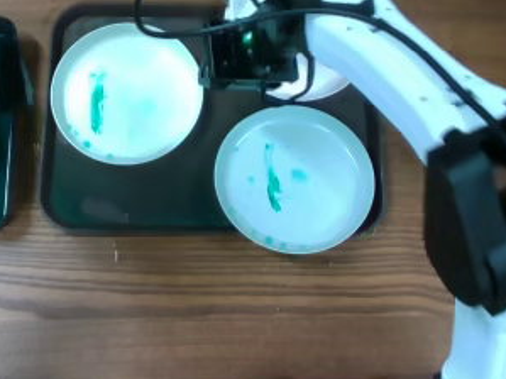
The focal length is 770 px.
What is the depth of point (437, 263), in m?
0.542
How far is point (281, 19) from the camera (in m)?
0.639
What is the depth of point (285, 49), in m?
0.732
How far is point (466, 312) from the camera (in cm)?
58.1
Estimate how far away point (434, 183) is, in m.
0.487
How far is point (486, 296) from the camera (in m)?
0.501
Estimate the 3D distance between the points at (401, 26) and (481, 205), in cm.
15.6
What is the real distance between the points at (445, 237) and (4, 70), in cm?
39.1
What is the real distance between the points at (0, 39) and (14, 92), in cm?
5.0
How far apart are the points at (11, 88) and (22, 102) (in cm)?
1.6
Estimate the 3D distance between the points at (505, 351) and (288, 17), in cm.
30.9
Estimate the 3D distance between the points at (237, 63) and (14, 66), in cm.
23.3
